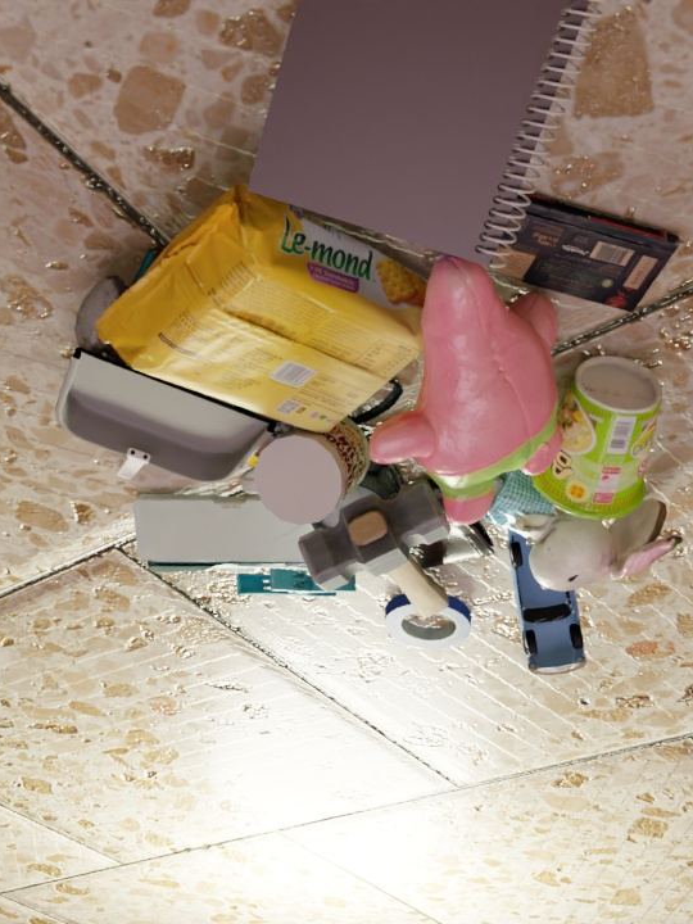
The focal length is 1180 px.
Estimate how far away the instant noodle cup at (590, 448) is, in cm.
96.6
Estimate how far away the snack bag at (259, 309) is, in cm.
86.3
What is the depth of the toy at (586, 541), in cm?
104.5
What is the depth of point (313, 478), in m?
0.955
